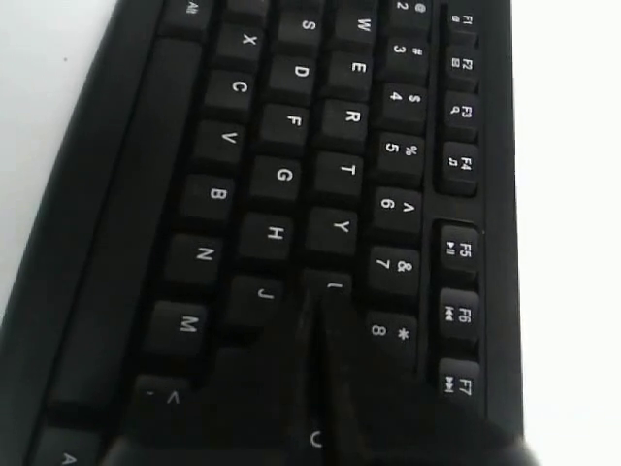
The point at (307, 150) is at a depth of 15.0 cm.
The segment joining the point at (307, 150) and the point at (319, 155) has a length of 0.5 cm.
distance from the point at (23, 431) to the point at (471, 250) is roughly 12.6 cm
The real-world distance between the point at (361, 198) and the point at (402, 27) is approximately 6.6 cm.
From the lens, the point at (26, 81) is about 17.0 cm away.
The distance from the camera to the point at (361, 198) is 14.6 cm.
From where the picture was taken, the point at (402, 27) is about 16.8 cm away.
